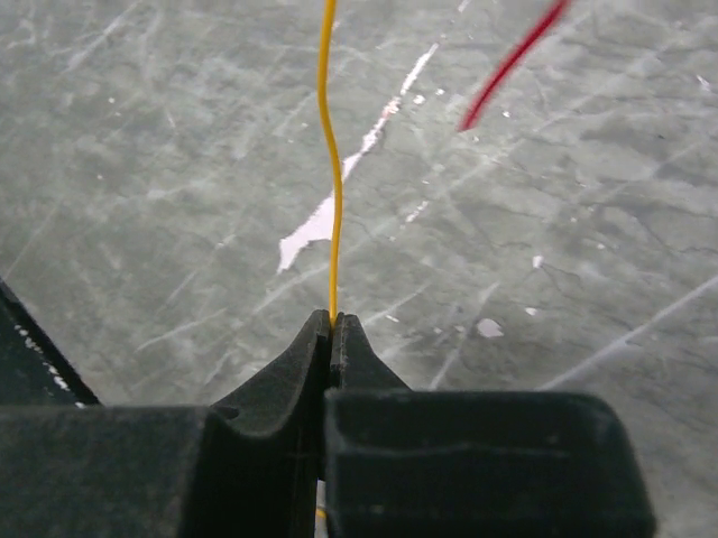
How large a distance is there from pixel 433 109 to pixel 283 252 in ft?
0.282

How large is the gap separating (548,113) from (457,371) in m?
0.101

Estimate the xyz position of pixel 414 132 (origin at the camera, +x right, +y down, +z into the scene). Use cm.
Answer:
(2.2, -5.5, 19.8)

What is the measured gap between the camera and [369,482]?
0.104 ft

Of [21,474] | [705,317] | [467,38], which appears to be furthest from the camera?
[467,38]

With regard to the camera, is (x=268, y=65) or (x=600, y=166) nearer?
(x=600, y=166)

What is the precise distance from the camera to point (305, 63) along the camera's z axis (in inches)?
8.79

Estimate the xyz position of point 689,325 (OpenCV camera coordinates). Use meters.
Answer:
(0.104, 0.018, 0.152)

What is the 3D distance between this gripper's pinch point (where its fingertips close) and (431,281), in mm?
50

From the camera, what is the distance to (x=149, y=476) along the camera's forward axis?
3.2cm

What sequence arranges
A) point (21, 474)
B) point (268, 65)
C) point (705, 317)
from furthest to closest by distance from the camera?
1. point (268, 65)
2. point (705, 317)
3. point (21, 474)

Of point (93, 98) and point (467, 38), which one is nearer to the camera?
point (467, 38)

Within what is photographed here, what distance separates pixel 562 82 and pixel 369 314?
11.3cm

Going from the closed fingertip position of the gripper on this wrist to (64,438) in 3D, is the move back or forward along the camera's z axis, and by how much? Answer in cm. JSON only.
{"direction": "back", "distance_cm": 11.5}

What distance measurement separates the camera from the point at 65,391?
9.32 inches

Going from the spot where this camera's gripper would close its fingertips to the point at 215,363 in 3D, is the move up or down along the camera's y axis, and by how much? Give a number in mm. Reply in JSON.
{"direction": "down", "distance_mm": 23}

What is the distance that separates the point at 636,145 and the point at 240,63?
7.05 inches

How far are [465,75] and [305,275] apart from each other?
0.103 meters

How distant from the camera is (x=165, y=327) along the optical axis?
8.79 inches

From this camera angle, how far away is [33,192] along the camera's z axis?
10.81 inches

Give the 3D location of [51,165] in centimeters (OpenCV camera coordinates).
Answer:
(-17.5, -5.9, 27.3)

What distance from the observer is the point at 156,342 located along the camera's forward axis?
224 millimetres

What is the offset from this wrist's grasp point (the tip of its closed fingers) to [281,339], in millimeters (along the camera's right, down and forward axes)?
(-25, 11, 52)

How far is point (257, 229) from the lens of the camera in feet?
0.708

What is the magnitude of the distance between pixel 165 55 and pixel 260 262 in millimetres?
134

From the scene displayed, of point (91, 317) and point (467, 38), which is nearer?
point (467, 38)

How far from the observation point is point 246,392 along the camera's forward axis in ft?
0.294
